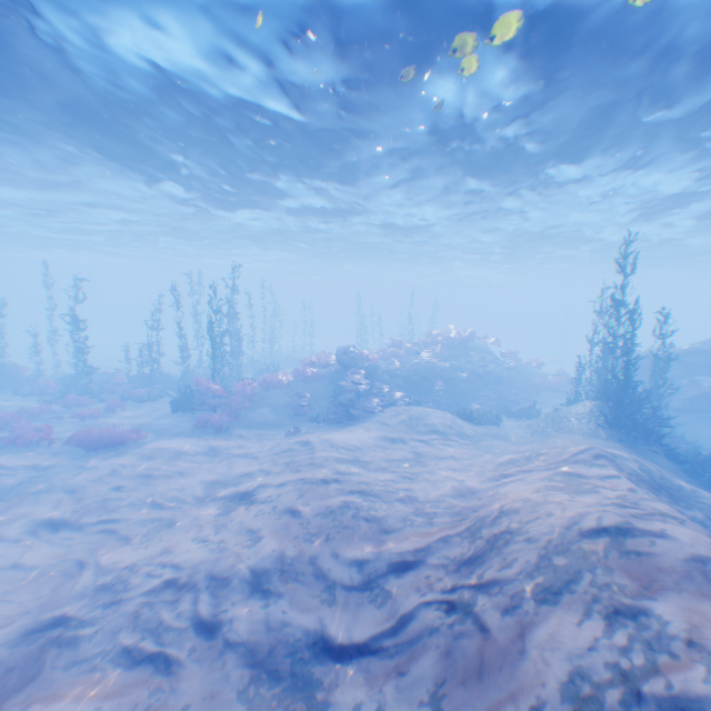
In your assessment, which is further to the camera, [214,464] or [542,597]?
[214,464]

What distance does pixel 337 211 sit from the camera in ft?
82.6

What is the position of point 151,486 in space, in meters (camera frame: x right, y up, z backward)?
(-6.27, -4.02, -10.94)

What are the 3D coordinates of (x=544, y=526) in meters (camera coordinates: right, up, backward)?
(2.65, -2.39, -4.98)

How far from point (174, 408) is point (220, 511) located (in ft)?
35.9

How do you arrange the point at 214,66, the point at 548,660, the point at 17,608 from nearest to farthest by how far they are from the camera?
the point at 548,660, the point at 17,608, the point at 214,66

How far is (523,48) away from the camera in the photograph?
30.6 ft

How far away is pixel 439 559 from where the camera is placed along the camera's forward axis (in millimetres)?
5930

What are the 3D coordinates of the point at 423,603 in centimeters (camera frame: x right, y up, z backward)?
(98, -357, -511)

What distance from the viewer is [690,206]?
2169cm

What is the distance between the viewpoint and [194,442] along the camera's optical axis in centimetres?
1473

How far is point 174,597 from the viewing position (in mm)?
6160

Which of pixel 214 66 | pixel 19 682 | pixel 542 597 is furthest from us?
pixel 214 66

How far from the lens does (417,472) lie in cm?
1046

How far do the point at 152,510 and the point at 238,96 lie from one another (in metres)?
13.1

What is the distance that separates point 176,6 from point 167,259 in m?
51.7

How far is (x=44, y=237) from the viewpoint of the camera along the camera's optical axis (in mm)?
38344

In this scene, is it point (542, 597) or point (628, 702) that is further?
point (542, 597)

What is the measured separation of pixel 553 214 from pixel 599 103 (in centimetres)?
1403

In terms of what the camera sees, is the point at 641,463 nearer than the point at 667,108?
Yes

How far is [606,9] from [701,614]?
11619 millimetres

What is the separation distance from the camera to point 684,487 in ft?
26.9

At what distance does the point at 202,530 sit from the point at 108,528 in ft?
9.31
